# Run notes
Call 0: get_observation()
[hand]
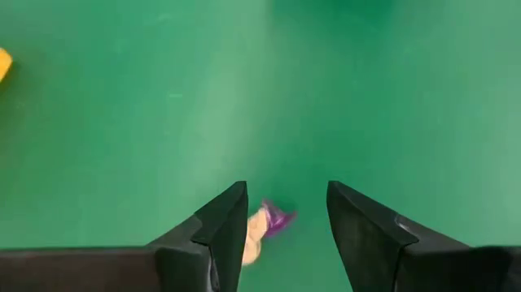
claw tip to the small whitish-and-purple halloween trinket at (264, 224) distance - 5.3 centimeters
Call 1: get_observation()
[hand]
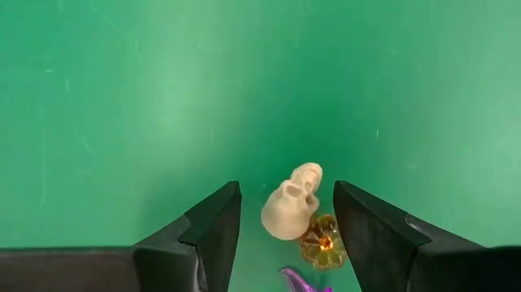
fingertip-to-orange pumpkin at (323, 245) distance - 3.0 centimeters
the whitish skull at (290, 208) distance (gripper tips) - 0.6 centimeters
